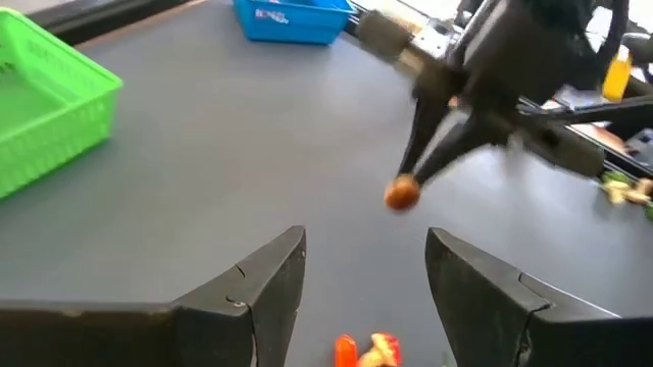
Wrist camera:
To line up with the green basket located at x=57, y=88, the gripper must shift left.
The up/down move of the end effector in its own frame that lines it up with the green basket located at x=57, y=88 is 4.0 cm up.
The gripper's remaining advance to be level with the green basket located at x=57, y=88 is 17.9 cm.
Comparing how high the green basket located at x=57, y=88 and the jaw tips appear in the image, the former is higher.
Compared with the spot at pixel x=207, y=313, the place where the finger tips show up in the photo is higher.
